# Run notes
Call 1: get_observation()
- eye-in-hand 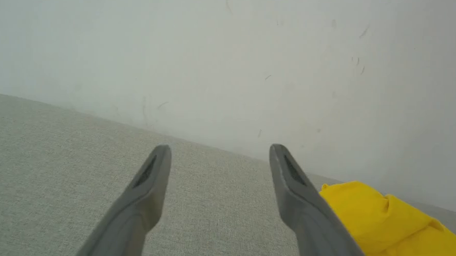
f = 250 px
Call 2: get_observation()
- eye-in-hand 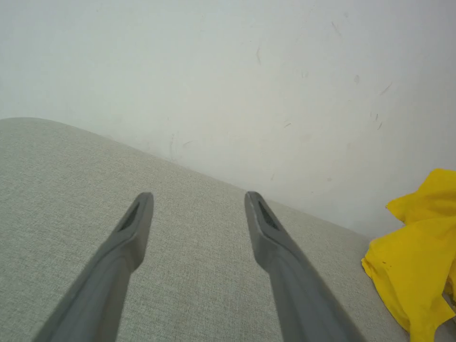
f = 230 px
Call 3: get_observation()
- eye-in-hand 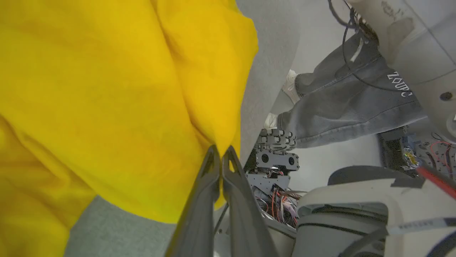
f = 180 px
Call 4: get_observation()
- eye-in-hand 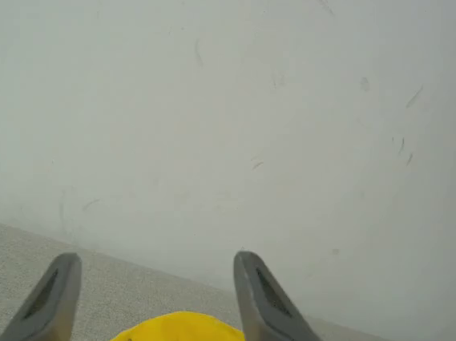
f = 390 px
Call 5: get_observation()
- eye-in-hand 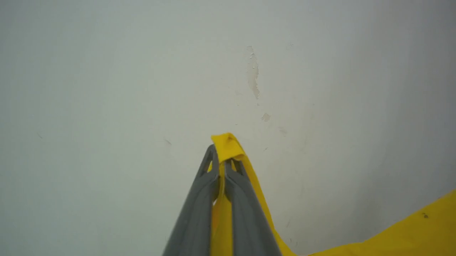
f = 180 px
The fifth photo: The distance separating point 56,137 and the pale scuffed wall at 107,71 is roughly 13.5 cm.
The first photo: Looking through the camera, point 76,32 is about 48.1 cm away.
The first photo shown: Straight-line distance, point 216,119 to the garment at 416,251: 40.3 cm.
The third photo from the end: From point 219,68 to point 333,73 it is 71.5 cm.
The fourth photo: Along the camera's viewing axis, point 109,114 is 49.5 cm out.
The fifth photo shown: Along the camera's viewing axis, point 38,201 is 28.7 cm out.
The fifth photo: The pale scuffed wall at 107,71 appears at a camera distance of 28.3 cm.
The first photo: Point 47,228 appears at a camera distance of 20.8 cm.
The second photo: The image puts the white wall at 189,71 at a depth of 49.2 cm.
